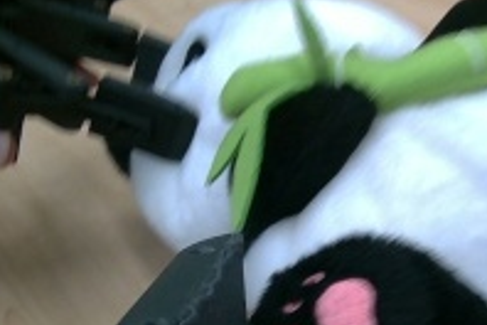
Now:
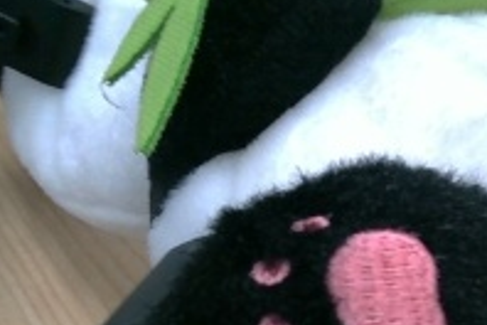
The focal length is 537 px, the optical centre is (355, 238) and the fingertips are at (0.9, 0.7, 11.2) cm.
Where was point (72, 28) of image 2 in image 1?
[188, 122]
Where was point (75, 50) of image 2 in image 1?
[187, 140]
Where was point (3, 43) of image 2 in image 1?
[141, 138]
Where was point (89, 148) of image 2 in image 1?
[198, 207]
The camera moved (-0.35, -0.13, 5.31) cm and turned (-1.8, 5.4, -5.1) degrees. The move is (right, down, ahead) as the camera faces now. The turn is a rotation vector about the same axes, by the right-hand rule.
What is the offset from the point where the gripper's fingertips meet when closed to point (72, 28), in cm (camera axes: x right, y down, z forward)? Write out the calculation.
Match in image 1: (188, 122)
Lens distortion: small
Corrected for the turn = (188, 122) rotated by (1.8, -5.4, 5.1) degrees = (142, 83)
Shift in x = 142 - 72 = 70 px
Pixels from centre = 142 - 355 = -213 px
Depth = (focal length * move right - pixels from centre * move ahead) / shift = (537 * (-0.35) - (-213) * 5.31) / 70 = (-187.95 - (-1131.03)) / 70 = 943.08 / 70 = 13.5 cm
Right of the camera = (x - centre x) * depth / focal length = (72 - 355) * 13.5 / 537 = -7.1 cm
Down from the camera = (y - centre y) * depth / focal length = (28 - 238) * 13.5 / 537 = -5.3 cm
Offset = (right, down, depth) - fingertips = (-7.1, -5.3, 13.5) - (0.9, 0.7, 11.2) = (-8.0, -6.0, 2.3) cm
Is that point where the fingertips would close? no
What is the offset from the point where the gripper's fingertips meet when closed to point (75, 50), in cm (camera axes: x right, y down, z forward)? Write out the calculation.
Match in image 1: (187, 140)
Lens distortion: small
Corrected for the turn = (187, 140) rotated by (1.8, -5.4, 5.1) degrees = (139, 101)
Shift in x = 139 - 75 = 64 px
Pixels from centre = 139 - 355 = -216 px
Depth = (focal length * move right - pixels from centre * move ahead) / shift = (537 * (-0.35) - (-216) * 5.31) / 64 = (-187.95 - (-1146.96)) / 64 = 959.01 / 64 = 15.0 cm
Right of the camera = (x - centre x) * depth / focal length = (75 - 355) * 15.0 / 537 = -7.8 cm
Down from the camera = (y - centre y) * depth / focal length = (50 - 238) * 15.0 / 537 = -5.3 cm
Offset = (right, down, depth) - fingertips = (-7.8, -5.3, 15.0) - (0.9, 0.7, 11.2) = (-8.7, -6.0, 3.8) cm
Is that point where the fingertips would close? no
